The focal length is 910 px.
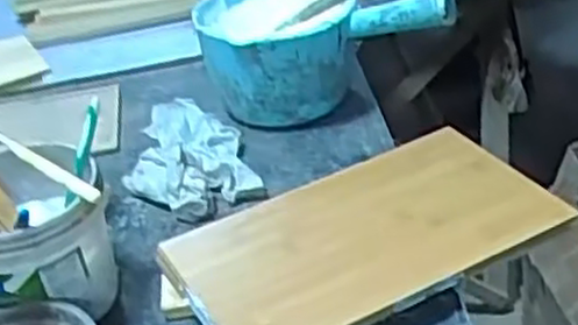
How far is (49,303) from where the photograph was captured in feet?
2.211

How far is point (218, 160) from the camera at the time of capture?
846mm

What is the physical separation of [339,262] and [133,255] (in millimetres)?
201

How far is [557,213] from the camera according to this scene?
70.8 cm

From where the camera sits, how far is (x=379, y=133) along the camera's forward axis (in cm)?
88.4

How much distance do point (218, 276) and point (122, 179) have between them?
0.713 feet

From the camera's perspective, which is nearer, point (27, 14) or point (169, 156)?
point (169, 156)

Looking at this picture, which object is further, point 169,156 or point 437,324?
point 169,156

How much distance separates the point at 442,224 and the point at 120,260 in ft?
0.929

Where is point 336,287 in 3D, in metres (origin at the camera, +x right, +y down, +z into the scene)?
(0.036, 0.093, 0.677)

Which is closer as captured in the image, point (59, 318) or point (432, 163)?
point (59, 318)

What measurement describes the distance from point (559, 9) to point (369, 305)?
2.065m

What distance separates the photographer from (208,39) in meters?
0.883

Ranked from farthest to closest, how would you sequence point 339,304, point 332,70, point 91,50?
point 91,50, point 332,70, point 339,304

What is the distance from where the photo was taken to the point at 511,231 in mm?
709

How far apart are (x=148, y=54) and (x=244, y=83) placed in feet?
1.350

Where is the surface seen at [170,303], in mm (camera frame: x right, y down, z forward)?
(-95, 112, 725)

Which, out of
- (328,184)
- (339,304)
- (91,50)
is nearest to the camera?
(339,304)

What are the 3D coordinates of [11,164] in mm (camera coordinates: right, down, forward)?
(-224, 2, 738)

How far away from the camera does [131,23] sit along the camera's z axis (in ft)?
4.504

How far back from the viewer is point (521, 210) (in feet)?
2.372

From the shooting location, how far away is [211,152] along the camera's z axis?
862 mm

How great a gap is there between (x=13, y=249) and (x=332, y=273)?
0.234 meters
